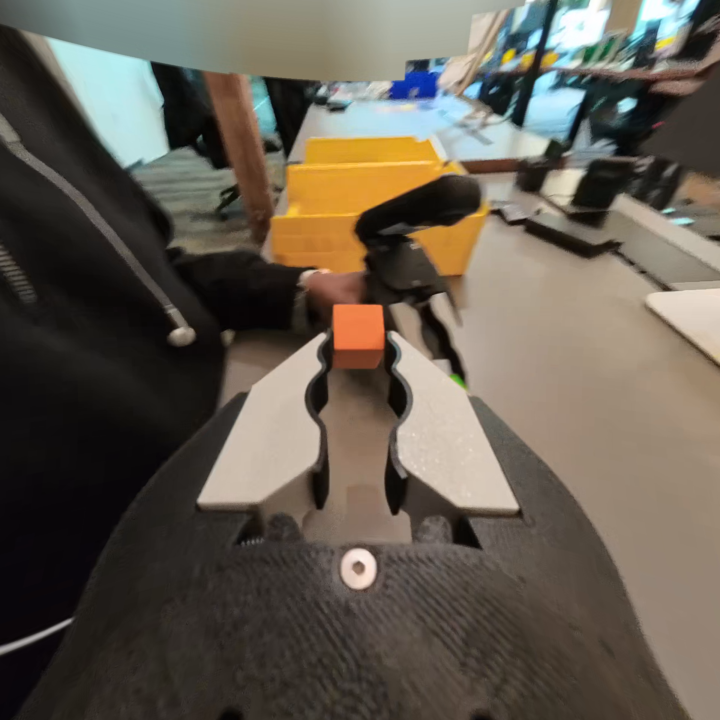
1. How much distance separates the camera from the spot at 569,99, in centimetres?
The camera is 497.1 centimetres from the spot at 569,99.
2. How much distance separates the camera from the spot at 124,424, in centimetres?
The camera is 20.5 centimetres from the spot at 124,424.
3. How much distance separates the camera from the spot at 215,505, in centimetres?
The camera is 6.3 centimetres from the spot at 215,505.
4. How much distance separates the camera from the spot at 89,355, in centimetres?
The camera is 20.2 centimetres from the spot at 89,355.
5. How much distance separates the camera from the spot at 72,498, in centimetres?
The camera is 17.7 centimetres from the spot at 72,498.
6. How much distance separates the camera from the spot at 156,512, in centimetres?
The camera is 6.2 centimetres from the spot at 156,512.
